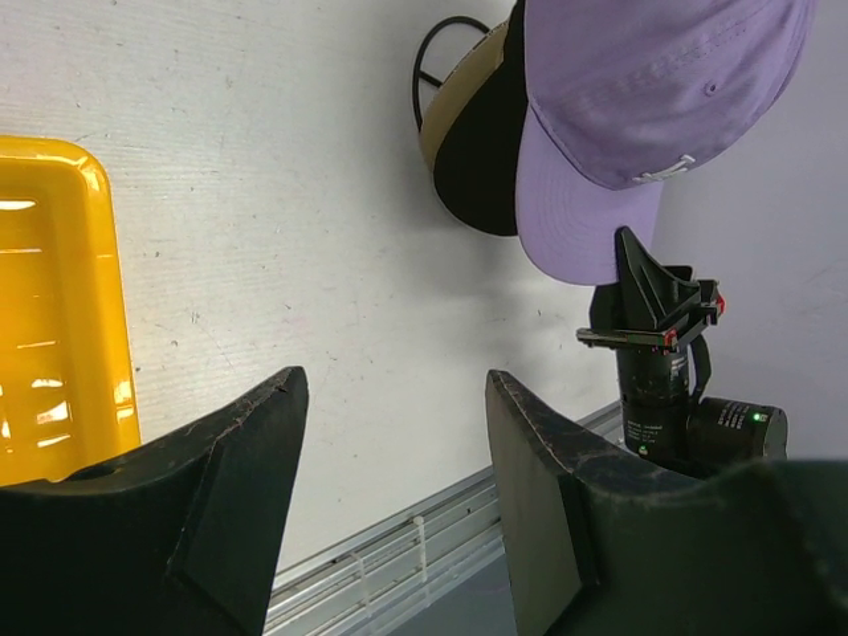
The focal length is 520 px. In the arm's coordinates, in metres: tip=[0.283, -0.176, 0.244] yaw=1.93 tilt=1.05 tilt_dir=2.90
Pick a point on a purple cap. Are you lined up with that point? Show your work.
Purple cap: pixel (663, 80)
Going straight down, the gripper lands at: (147, 327)
Gap right in the image ≈ 0.201 m
Gap up in the image ≈ 0.137 m
Image right, in the arm's axes = (cos(yaw), sin(yaw)) = (cos(1.93), sin(1.93)) = (-0.352, 0.936)
Image up, in the arm's axes = (-sin(yaw), cos(yaw)) = (-0.936, -0.352)
Move = gap right × image right + gap up × image up = 0.201 × (-0.352, 0.936) + 0.137 × (-0.936, -0.352) = (-0.199, 0.140) m
Target = tip + move = (0.283, -0.176) + (-0.199, 0.140) = (0.084, -0.036) m
Distance to move = √((-0.199)² + 0.140²) = 0.243 m
Lined up (within 0.02 m)? 0.243 ≥ 0.02, so no
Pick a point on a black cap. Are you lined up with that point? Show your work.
Black cap: pixel (484, 159)
Going straight down, the gripper lands at: (147, 327)
Gap right in the image ≈ 0.215 m
Gap up in the image ≈ 0.118 m
Image right, in the arm's axes = (cos(yaw), sin(yaw)) = (cos(1.93), sin(1.93)) = (-0.352, 0.936)
Image up, in the arm's axes = (-sin(yaw), cos(yaw)) = (-0.936, -0.352)
Move = gap right × image right + gap up × image up = 0.215 × (-0.352, 0.936) + 0.118 × (-0.936, -0.352) = (-0.186, 0.160) m
Target = tip + move = (0.283, -0.176) + (-0.186, 0.160) = (0.097, -0.016) m
Distance to move = √((-0.186)² + 0.160²) = 0.245 m
Lined up (within 0.02 m)? 0.245 ≥ 0.02, so no
